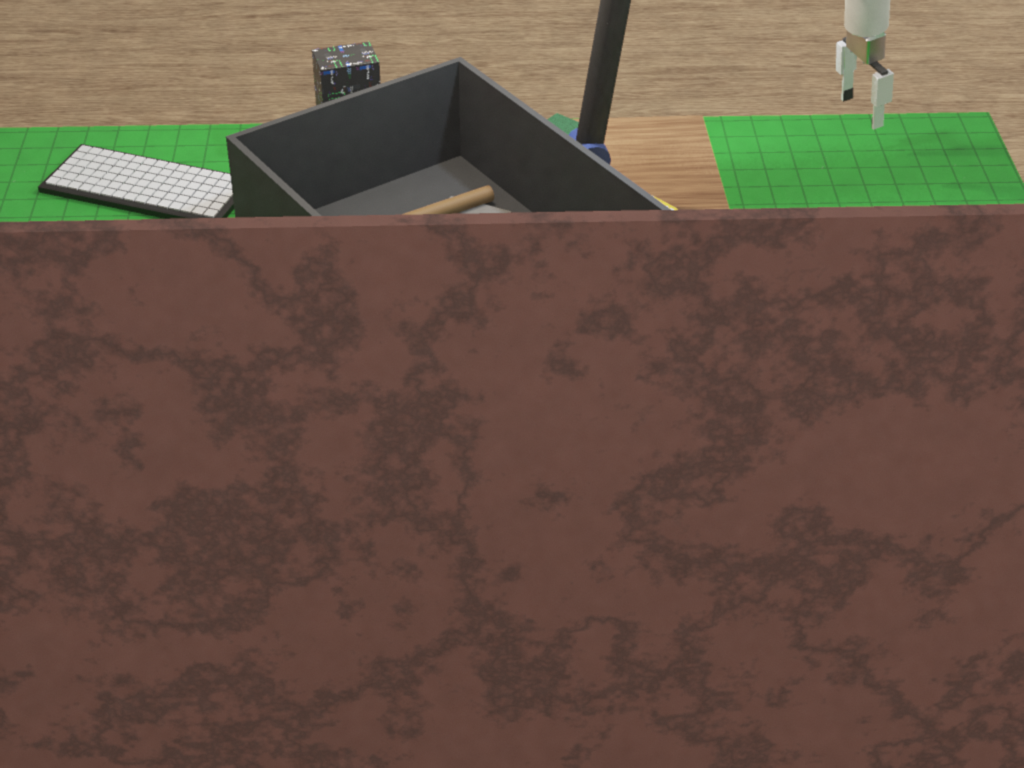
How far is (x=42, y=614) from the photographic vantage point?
7.085 feet

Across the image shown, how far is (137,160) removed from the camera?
2.661 metres

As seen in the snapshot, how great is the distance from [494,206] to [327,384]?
0.730 m

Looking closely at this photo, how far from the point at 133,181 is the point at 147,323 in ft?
2.628

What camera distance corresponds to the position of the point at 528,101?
4.016 m

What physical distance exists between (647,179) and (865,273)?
832 millimetres

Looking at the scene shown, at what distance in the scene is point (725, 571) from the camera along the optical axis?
215.7 cm

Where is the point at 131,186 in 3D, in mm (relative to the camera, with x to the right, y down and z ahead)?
(-577, -299, 2605)

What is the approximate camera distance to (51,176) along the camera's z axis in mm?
2631

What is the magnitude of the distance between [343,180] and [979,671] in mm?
1155

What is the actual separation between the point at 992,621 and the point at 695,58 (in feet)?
7.343

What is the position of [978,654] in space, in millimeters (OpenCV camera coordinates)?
(618, 359, 2277)

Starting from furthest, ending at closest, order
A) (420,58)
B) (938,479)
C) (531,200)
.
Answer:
(420,58) > (531,200) > (938,479)

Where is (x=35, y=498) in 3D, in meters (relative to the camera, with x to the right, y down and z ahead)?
(-0.564, 0.135, 2.032)

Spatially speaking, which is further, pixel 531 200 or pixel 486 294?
pixel 531 200

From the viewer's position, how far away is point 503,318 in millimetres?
1887

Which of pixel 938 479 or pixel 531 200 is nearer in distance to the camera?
pixel 938 479

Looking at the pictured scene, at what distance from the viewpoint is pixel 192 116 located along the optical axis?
12.985ft

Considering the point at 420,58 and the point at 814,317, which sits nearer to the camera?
the point at 814,317

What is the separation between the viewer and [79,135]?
2.749 meters

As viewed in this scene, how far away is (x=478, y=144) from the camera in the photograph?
264.0 centimetres

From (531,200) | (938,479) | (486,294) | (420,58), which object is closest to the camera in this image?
(486,294)

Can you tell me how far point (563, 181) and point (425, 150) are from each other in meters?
0.283
